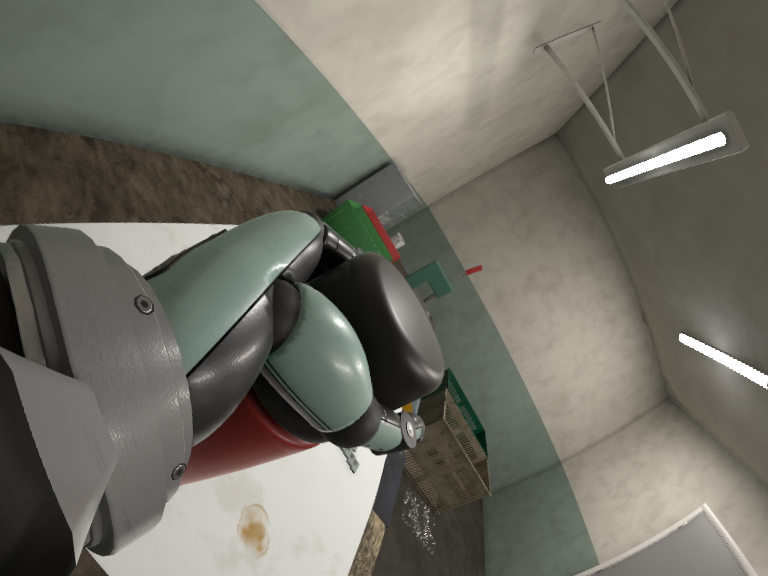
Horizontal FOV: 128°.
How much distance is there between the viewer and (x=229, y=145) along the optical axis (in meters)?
0.65

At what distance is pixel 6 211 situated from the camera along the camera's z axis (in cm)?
19.4

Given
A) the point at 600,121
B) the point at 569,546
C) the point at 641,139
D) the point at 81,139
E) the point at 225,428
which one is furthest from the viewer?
the point at 569,546

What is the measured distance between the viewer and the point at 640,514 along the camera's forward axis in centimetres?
196.2

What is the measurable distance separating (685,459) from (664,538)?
96.4 centimetres

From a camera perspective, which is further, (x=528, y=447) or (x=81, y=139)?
(x=528, y=447)

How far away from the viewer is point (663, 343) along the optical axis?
2.72m

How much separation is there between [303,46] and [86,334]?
62.8 cm

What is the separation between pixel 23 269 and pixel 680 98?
2.17 meters

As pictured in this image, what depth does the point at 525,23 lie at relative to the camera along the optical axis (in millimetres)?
700

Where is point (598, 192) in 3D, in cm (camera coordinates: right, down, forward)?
(205.8, -91.6, 277.5)

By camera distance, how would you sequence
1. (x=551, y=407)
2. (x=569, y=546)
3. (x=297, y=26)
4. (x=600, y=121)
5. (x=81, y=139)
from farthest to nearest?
(x=551, y=407) > (x=569, y=546) > (x=600, y=121) > (x=297, y=26) > (x=81, y=139)

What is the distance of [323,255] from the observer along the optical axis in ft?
0.49

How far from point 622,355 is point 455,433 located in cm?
208.0

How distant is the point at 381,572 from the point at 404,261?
270.2cm

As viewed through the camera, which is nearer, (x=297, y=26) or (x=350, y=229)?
(x=297, y=26)

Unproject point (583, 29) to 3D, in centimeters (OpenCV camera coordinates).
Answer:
(70.5, -91.4, 82.8)

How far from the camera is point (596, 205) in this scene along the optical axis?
2947mm

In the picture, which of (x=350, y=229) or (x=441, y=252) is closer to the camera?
(x=350, y=229)

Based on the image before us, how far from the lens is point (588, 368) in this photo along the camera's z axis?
10.411 feet

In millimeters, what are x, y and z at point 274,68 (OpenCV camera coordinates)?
(-192, -385, 498)

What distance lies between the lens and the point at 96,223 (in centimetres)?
31.7

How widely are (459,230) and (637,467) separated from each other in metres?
3.10
